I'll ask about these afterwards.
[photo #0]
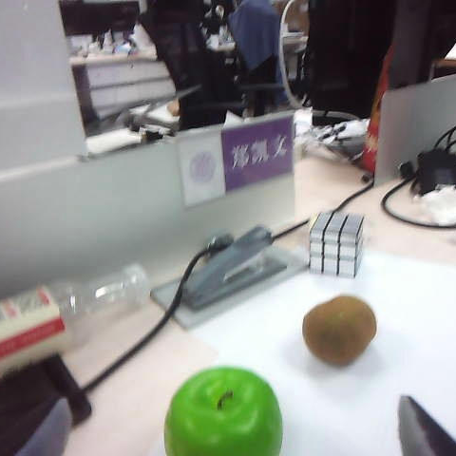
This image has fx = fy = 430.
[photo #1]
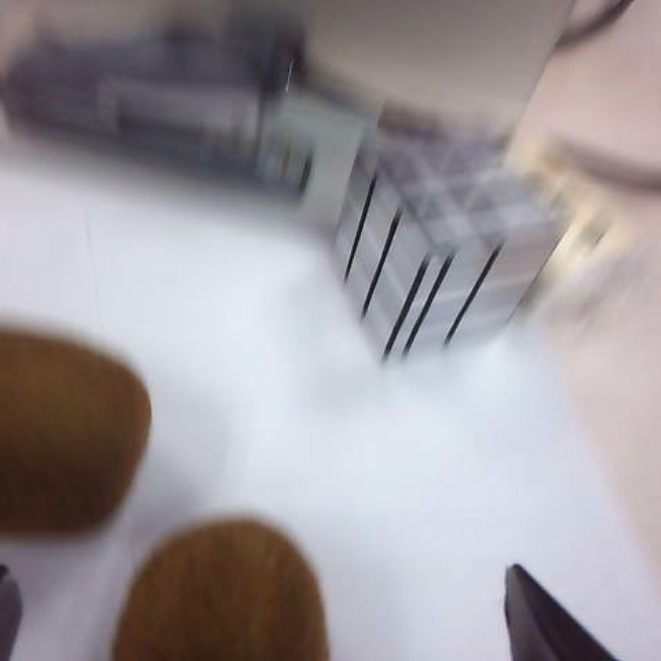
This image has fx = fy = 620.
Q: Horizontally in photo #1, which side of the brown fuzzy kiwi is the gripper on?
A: Right
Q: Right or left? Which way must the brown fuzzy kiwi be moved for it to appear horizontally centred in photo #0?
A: Left
